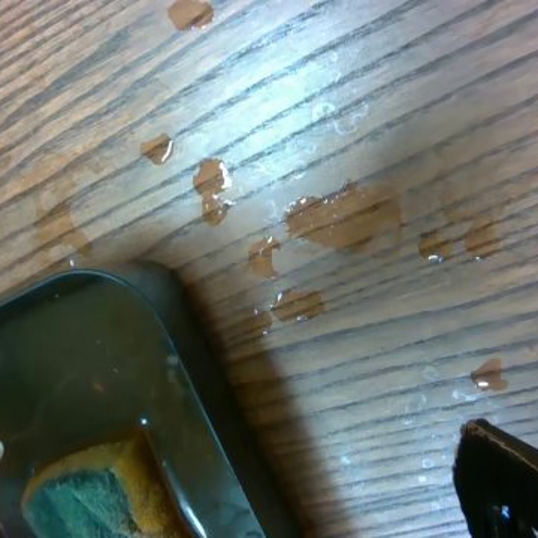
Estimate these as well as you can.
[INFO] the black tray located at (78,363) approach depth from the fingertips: 3.4 in.
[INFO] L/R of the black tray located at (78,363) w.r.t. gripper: Left.
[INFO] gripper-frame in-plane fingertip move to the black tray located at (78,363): 2.3 in left, 1.7 in down.
